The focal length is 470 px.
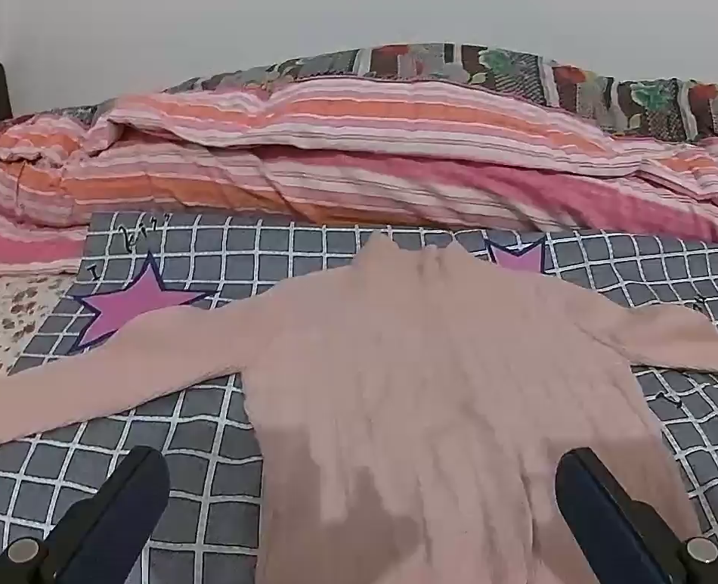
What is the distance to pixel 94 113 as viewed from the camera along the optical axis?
73.5 cm

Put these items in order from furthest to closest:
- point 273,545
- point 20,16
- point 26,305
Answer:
point 20,16 > point 26,305 > point 273,545

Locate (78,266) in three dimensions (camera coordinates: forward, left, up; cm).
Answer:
(55.2, 38.1, 3.9)

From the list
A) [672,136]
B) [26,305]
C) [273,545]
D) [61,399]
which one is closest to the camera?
[273,545]

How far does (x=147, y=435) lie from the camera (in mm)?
334

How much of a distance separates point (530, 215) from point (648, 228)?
185 millimetres

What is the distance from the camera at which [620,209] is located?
0.568m

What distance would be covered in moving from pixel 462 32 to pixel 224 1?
453mm

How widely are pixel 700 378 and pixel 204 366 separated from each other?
50.0 cm

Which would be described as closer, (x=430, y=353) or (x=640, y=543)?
(x=640, y=543)

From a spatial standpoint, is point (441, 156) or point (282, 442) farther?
point (441, 156)

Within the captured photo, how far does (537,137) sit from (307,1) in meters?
0.485

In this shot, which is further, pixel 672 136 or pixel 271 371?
pixel 672 136

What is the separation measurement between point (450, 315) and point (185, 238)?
1.120 ft

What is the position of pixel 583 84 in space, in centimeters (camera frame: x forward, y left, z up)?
(66.3, -37.4, 35.4)

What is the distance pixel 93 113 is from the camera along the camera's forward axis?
2.395 feet

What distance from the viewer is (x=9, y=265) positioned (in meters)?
0.569

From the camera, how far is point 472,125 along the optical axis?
57.7 cm

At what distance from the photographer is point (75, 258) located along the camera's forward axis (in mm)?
578

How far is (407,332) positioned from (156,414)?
0.248m

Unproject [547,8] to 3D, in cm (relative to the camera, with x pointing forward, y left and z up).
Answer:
(65.6, -32.5, 50.0)

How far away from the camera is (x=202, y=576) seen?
0.802ft

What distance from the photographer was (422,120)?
579mm
